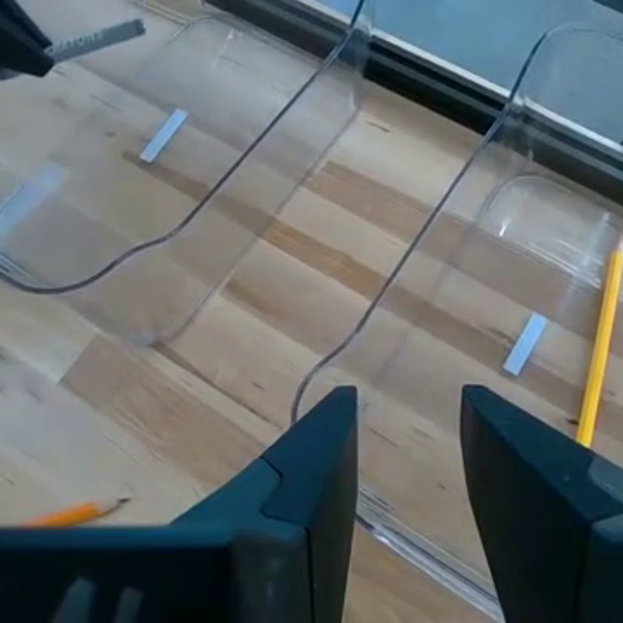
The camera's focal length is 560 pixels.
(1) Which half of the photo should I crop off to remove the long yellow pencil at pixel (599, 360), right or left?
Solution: right
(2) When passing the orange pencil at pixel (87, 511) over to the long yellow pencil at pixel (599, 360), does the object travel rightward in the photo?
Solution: yes
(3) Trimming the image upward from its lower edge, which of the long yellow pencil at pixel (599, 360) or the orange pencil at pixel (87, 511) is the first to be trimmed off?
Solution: the orange pencil
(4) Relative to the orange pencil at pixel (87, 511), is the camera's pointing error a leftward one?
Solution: no
